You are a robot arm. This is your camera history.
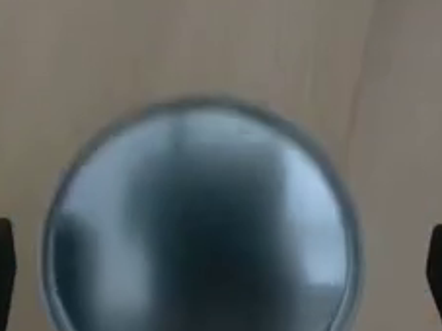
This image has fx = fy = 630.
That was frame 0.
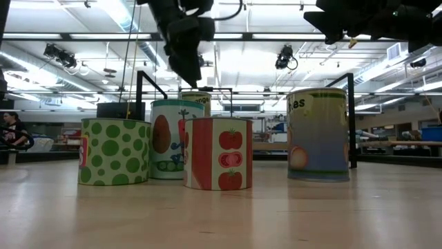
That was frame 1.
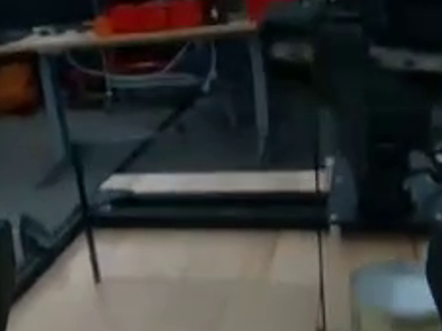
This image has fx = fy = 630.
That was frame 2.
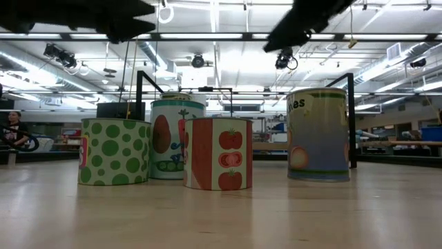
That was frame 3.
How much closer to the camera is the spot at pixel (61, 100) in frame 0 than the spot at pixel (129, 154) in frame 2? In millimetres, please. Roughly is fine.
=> 3353
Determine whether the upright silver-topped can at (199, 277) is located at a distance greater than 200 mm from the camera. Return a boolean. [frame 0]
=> false
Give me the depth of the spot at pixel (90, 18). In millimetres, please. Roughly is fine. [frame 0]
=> 235
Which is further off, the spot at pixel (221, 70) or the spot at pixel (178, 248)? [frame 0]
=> spot at pixel (221, 70)
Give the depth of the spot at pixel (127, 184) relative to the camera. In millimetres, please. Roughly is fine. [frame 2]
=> 914
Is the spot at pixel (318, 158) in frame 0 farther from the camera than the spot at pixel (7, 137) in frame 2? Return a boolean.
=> false
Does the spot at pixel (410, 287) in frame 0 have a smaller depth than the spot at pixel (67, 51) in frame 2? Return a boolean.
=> true
